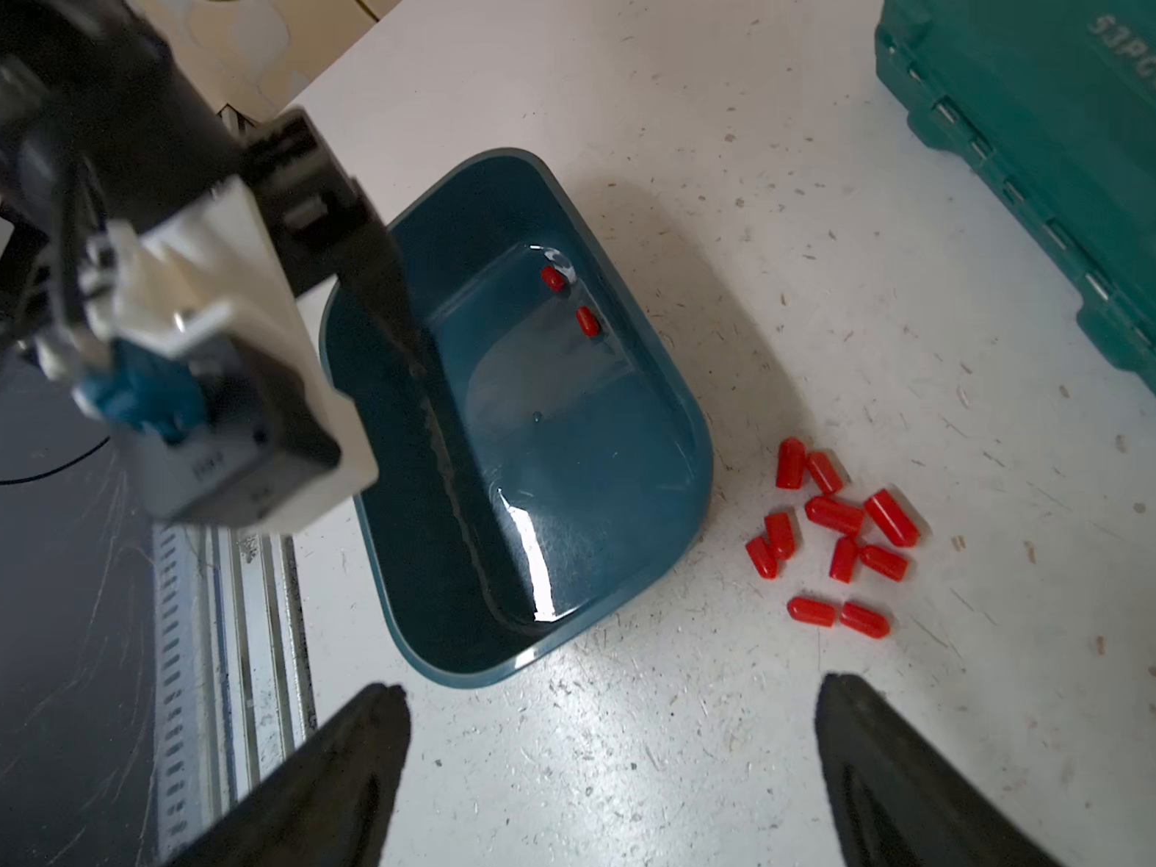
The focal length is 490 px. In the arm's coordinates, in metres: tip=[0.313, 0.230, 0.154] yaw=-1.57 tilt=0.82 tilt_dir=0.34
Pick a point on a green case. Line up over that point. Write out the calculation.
Green case: at (1106, 228)
Where the gripper would land: (712, 646)
Offset right in the picture ≈ 0.158 m
Offset up in the picture ≈ 0.141 m
Picture right, in the arm's axes = (cos(yaw), sin(yaw)) = (cos(-1.57), sin(-1.57)) = (0.001, -1.000)
Picture up, in the arm's axes = (-sin(yaw), cos(yaw)) = (1.000, 0.001)
Move = offset right · picture right + offset up · picture up = 0.158 · (0.001, -1.000) + 0.141 · (1.000, 0.001) = (0.141, -0.158) m
New position = tip + move = (0.313, 0.230) + (0.141, -0.158) = (0.454, 0.072) m
Distance to move = √(0.141² + (-0.158)²) = 0.212 m
Lined up before moving (within 0.02 m)? 0.212 ≥ 0.02, so no
